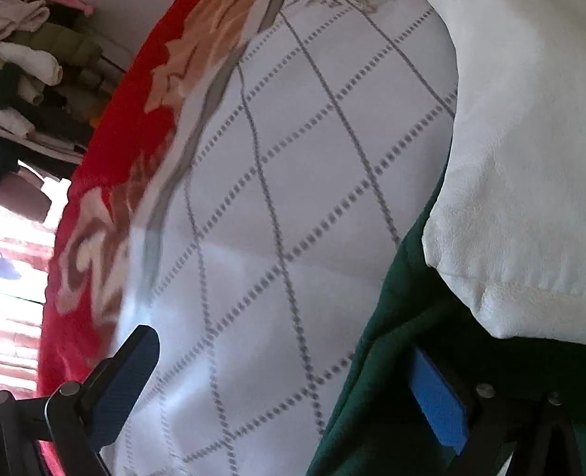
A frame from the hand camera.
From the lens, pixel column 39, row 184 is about 94.3 centimeters away.
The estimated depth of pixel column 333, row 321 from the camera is 13.7 centimeters.
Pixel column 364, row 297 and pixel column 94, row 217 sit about 32.2 centimeters from each other.
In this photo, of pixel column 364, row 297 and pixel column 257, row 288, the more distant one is pixel column 257, row 288.
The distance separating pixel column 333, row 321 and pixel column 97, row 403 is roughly 11.0 centimeters.
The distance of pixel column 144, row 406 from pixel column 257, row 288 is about 15.9 centimeters.
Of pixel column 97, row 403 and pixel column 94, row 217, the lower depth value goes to pixel column 97, row 403.
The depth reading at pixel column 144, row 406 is 18.8 centimeters.
